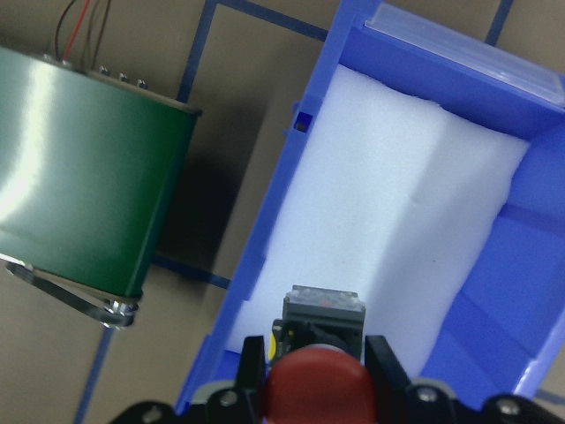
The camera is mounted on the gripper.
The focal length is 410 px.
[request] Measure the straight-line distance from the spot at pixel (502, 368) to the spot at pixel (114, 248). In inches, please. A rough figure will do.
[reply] Estimated: 11in.
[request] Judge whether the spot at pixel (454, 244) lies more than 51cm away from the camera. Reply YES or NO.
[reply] NO
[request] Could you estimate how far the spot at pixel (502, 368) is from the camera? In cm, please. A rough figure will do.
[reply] Close to 28cm.
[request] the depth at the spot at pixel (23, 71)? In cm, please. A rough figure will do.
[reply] Its depth is about 29cm.
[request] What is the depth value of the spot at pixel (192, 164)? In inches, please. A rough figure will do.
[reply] Close to 15in.
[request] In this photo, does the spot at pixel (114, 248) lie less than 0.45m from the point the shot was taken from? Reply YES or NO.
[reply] YES
